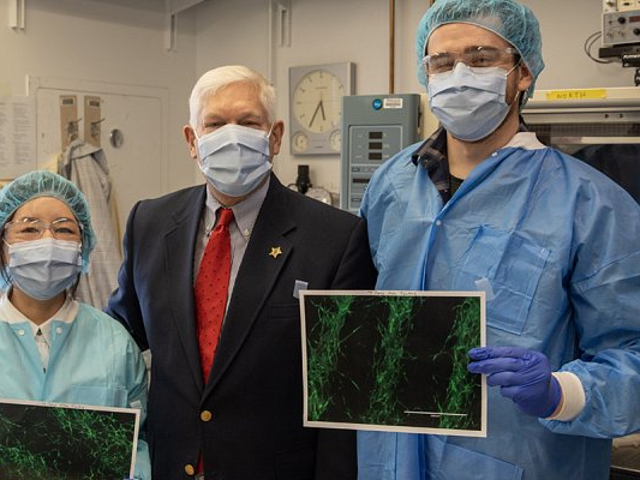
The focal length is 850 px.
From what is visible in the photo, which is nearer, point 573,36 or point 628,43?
point 628,43

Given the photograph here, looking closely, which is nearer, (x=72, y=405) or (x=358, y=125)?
(x=72, y=405)

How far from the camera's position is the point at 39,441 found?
1574 millimetres

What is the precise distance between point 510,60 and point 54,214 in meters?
0.98

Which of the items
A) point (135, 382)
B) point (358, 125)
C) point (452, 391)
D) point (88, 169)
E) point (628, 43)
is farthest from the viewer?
point (88, 169)

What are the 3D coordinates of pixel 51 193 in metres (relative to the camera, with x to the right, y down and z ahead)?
(-0.58, -0.10, 1.79)

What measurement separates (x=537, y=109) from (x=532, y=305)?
103 cm

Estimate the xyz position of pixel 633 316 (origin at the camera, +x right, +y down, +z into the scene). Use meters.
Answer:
(0.54, 0.13, 1.49)

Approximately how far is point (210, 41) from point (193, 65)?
152mm

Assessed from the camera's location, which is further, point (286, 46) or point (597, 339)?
point (286, 46)

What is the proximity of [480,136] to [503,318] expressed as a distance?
0.36 metres

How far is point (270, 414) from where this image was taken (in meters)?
1.68

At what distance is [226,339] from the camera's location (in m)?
1.67

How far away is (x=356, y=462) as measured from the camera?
1.72m

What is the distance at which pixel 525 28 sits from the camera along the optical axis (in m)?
1.63

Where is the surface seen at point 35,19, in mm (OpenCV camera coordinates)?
(-1214, -941, 3556)

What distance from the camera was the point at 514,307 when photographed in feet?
5.03

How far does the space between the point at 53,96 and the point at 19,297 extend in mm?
2035

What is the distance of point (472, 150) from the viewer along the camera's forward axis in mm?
1681

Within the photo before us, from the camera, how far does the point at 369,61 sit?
3817mm

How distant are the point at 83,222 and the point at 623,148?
147cm

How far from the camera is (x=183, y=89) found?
4.30m

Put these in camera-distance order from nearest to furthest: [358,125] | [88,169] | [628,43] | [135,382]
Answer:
[135,382]
[628,43]
[358,125]
[88,169]
